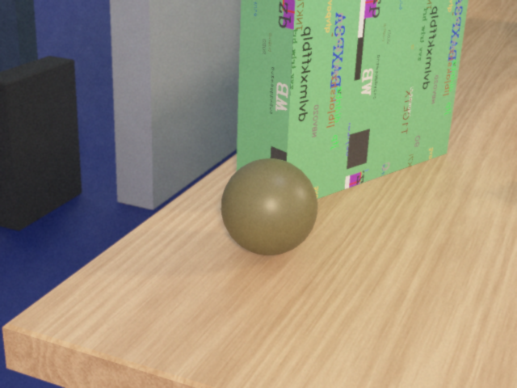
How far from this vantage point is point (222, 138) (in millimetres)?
2686

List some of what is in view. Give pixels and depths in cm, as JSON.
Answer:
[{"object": "ball", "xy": [269, 206], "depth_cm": 46.9}]

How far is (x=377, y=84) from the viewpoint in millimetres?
591

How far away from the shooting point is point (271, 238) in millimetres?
476

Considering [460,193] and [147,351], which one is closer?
[147,351]

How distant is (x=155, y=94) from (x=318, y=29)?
1721mm

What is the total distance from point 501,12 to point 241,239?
96.8cm

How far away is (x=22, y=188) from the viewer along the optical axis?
84.63 inches

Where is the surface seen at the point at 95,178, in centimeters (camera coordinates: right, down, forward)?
(-51.7, -5.0, 253.7)

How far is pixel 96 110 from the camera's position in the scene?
3166 millimetres

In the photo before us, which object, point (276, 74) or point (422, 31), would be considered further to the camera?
point (422, 31)

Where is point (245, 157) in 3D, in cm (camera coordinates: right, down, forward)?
(-0.9, -2.7, 58.4)

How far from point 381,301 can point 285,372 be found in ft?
0.295

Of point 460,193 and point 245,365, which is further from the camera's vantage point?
point 460,193

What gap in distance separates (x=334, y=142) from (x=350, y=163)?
2.9 cm

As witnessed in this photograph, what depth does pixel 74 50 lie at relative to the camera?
4036mm

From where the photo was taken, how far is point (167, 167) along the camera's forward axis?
2361mm

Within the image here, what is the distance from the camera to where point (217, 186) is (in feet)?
1.980
